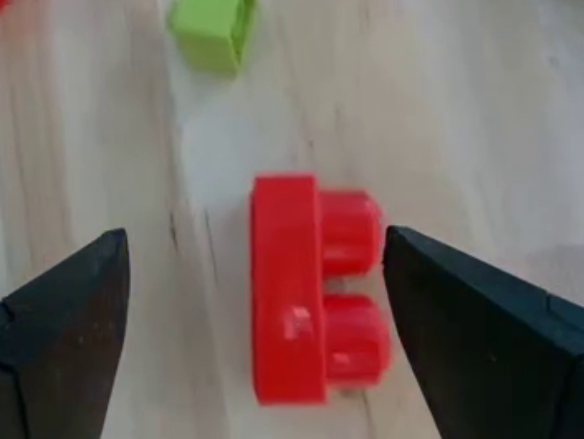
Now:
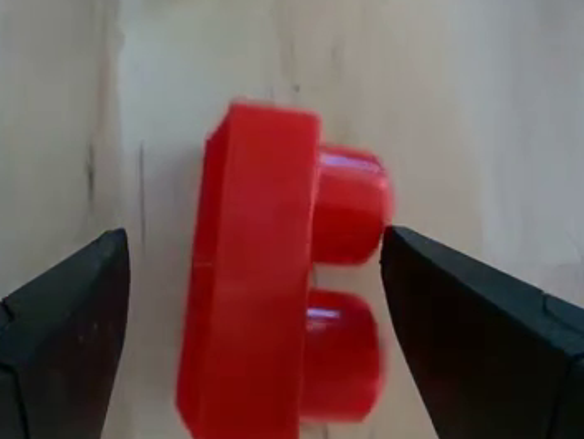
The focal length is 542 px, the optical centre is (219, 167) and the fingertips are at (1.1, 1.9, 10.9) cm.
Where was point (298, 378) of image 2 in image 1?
[321, 356]
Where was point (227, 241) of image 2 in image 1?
[264, 271]
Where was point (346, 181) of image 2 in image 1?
[345, 216]
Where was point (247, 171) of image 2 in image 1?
[271, 222]
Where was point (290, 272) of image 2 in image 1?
[309, 287]
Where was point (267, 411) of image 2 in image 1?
[302, 379]
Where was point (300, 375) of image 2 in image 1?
[322, 354]
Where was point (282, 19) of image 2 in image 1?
[293, 94]
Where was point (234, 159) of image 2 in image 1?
[262, 215]
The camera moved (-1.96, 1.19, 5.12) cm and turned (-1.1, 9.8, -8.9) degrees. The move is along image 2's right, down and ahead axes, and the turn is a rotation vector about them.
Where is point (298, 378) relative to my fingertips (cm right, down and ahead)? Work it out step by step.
In image 1: (321, 356)
Lens distortion: small
Without the rotation = (321, 356) rotated by (1.1, -9.8, 8.9) degrees = (198, 348)
Shift in x = 198 − 298 = -100 px
Pixels from centre = 198 − 219 = -21 px
Depth = (focal length × move right − pixels from centre × move ahead) ÷ shift = (542 × (-1.96) − (-21) × 5.12) ÷ (-100) = (-1062.32 − (-107.52)) ÷ (-100) = -954.8 ÷ (-100) = 9.5 cm
Right of the camera = (x − centre x) × depth ÷ focal length = (298 − 219) × 9.5 ÷ 542 = 1.4 cm
Down from the camera = (y − centre y) × depth ÷ focal length = (378 − 167) × 9.5 ÷ 542 = 3.7 cm
Offset = (right, down, depth) − fingertips = (1.4, 3.7, 9.5) − (1.1, 1.9, 10.9) = (0.3, 1.8, -1.4) cm
Between the fingers? maybe
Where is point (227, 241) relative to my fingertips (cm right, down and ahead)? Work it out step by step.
In image 1: (264, 271)
Lens distortion: small
Without the rotation = (264, 271) rotated by (1.1, -9.8, 8.9) degrees = (156, 259)
Shift in x = 156 − 227 = -71 px
Pixels from centre = 156 − 219 = -63 px
Depth = (focal length × move right − pixels from centre × move ahead) ÷ shift = (542 × (-1.96) − (-63) × 5.12) ÷ (-71) = (-1062.32 − (-322.56)) ÷ (-71) = -739.76 ÷ (-71) = 10.4 cm
Right of the camera = (x − centre x) × depth ÷ focal length = (227 − 219) × 10.4 ÷ 542 = 0.2 cm
Down from the camera = (y − centre y) × depth ÷ focal length = (241 − 167) × 10.4 ÷ 542 = 1.4 cm
Offset = (right, down, depth) − fingertips = (0.2, 1.4, 10.4) − (1.1, 1.9, 10.9) = (-0.9, -0.5, -0.5) cm
Between the fingers? yes
